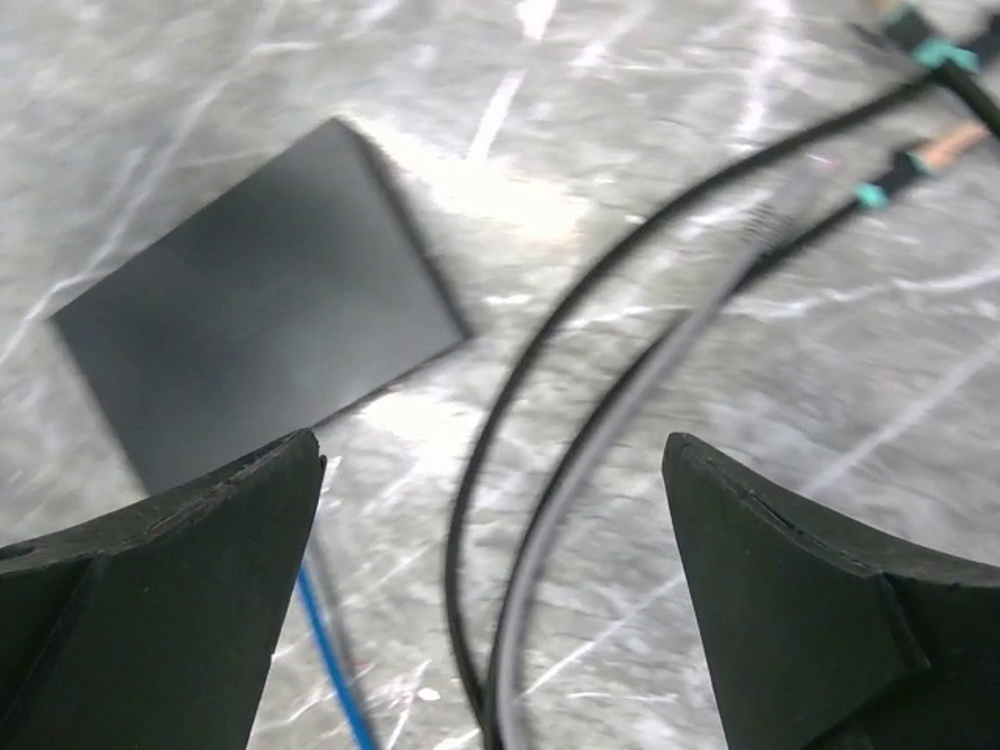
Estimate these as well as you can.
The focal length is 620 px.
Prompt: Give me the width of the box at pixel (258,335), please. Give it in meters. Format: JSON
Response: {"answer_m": 0.098}

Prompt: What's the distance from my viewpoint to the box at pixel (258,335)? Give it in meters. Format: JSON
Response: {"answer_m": 0.247}

